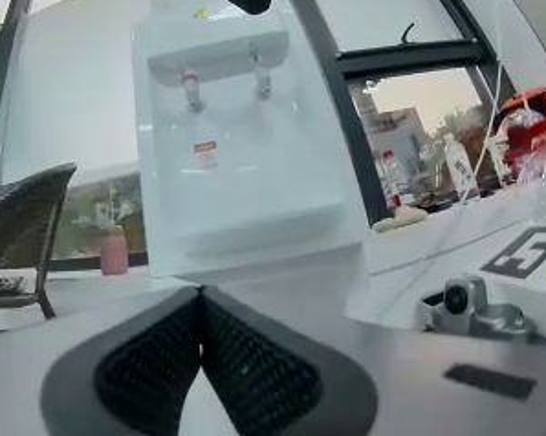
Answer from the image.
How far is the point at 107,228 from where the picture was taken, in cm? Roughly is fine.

99 centimetres.

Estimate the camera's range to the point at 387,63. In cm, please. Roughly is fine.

110 centimetres.

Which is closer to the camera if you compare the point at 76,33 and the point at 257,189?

The point at 257,189.

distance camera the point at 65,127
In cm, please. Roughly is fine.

98 centimetres.

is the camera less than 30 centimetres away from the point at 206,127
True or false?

False.

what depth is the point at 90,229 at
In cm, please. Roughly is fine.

98 centimetres.

